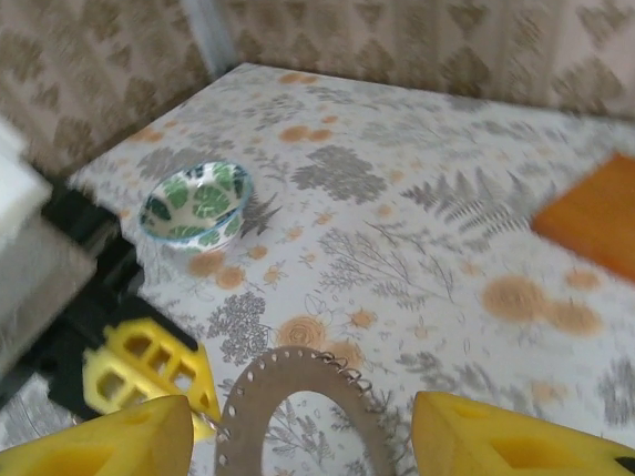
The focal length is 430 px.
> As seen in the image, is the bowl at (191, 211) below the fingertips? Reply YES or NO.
NO
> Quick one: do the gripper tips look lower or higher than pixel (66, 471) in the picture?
Higher
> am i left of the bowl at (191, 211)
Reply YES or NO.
NO
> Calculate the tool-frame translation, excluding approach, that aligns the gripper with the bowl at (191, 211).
Left 11.9 cm, then down 9.9 cm
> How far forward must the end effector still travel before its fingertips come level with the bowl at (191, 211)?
Roughly 39.9 cm
